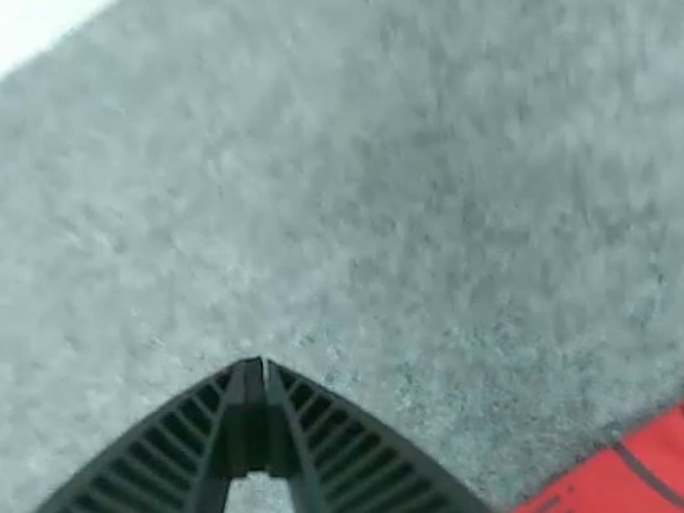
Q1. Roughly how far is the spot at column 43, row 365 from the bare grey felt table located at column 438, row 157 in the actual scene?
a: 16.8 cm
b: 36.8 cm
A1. a

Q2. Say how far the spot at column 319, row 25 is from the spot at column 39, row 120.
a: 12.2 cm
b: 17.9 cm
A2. a

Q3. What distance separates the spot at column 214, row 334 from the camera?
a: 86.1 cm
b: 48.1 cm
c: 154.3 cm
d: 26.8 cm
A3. d

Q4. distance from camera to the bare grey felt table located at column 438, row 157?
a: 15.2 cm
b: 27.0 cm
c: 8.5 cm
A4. b

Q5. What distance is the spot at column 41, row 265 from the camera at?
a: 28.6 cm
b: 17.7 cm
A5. a

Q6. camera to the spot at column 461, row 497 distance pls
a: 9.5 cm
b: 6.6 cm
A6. a

